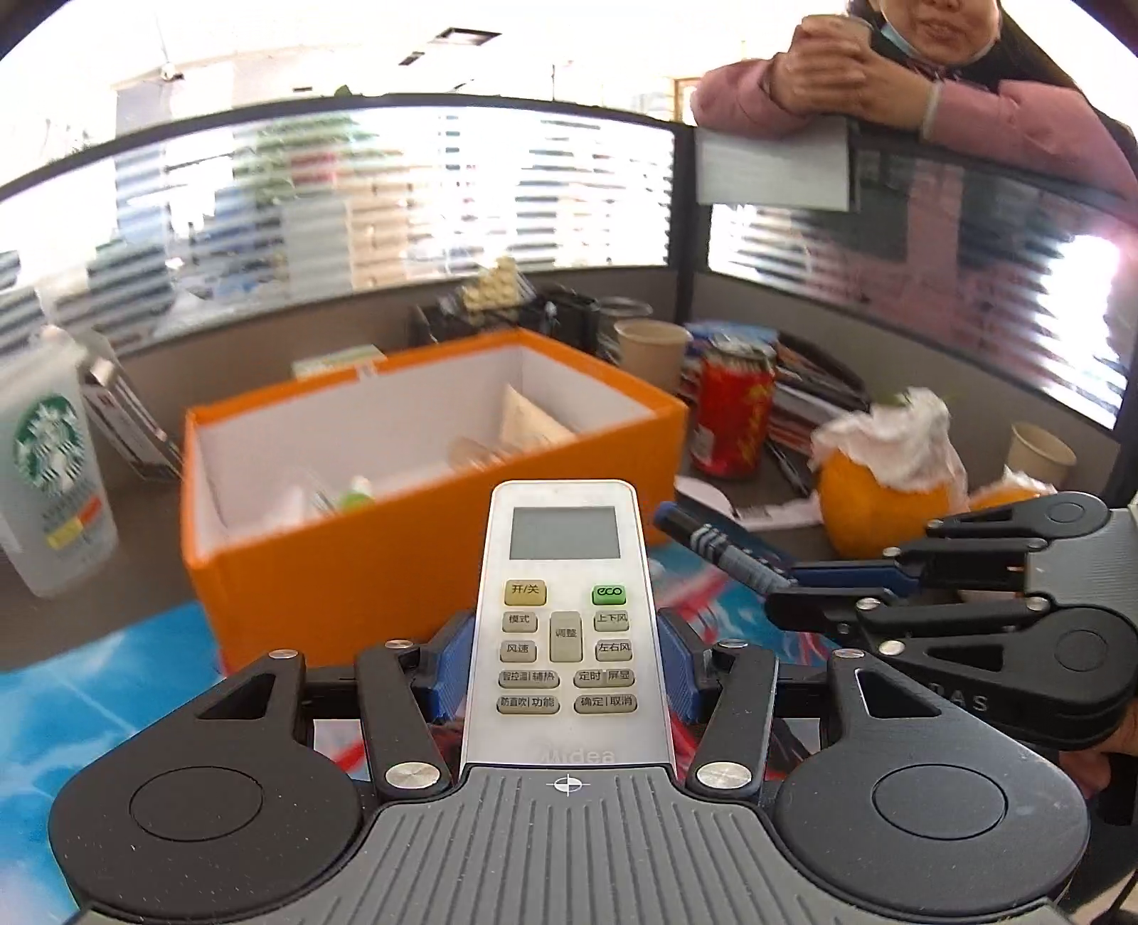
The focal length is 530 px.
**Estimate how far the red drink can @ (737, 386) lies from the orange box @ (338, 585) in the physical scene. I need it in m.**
About 0.322 meters apart.

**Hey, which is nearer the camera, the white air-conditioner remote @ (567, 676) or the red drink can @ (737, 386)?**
the white air-conditioner remote

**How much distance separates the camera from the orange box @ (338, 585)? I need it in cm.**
Approximately 22.1 centimeters.

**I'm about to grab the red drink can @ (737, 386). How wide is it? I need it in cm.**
I'd say 6.0 centimeters.

